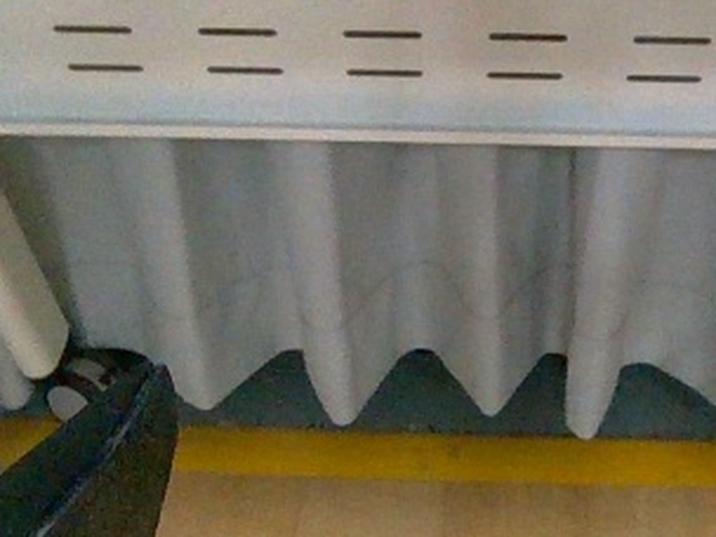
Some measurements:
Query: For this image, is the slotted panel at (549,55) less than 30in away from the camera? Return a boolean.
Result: true
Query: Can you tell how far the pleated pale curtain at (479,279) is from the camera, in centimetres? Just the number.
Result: 76.2
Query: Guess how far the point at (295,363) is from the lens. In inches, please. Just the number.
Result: 35.4
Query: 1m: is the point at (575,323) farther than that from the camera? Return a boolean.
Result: false
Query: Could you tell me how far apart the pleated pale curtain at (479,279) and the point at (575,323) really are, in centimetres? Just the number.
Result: 8.9
